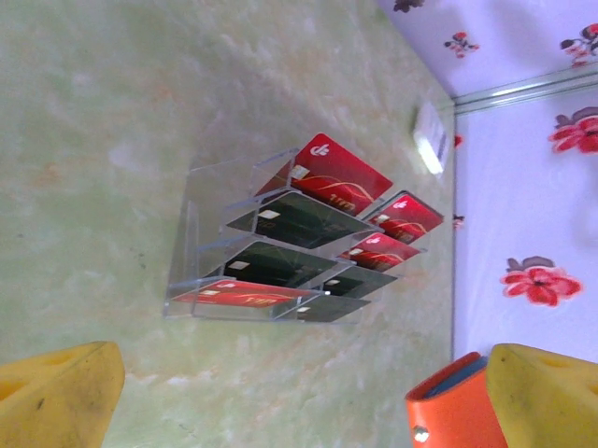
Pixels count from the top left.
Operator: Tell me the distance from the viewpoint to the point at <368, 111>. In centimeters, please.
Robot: The depth is 46.3 cm.
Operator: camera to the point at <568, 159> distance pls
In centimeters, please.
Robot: Somewhere near 65.1 cm.
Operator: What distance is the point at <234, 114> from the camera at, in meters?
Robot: 0.292 m from the camera.
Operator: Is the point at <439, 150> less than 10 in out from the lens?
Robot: Nope.
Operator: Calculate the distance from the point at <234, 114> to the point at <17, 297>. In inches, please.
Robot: About 7.4 in, straight-line.
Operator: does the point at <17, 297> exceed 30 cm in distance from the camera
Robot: Nope.
